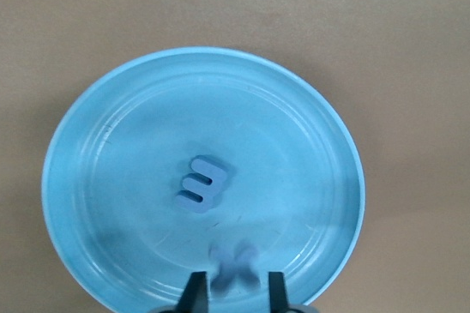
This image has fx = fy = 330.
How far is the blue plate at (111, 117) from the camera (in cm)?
19.7
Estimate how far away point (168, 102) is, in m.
0.20
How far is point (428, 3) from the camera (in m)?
0.20
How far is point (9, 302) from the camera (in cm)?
24.5
